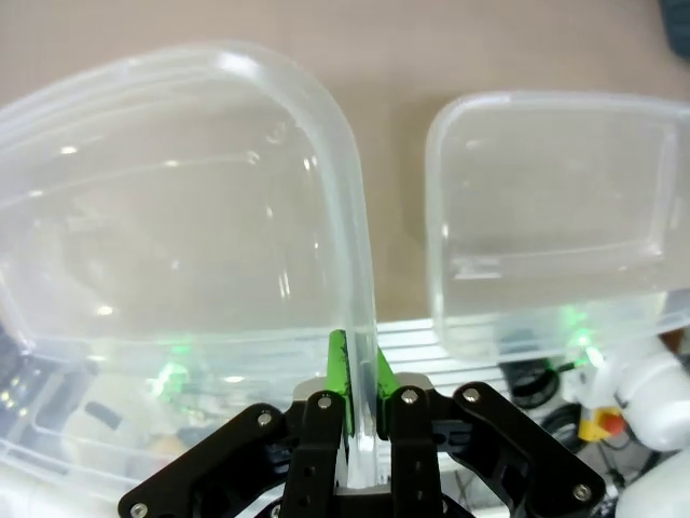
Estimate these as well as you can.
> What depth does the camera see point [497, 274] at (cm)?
About 37.8 cm.
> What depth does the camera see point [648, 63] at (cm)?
About 26.7 cm.
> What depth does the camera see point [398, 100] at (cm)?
About 31.2 cm.
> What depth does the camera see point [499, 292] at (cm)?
About 38.7 cm.
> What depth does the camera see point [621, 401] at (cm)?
About 43.0 cm.
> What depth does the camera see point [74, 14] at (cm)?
About 27.1 cm.
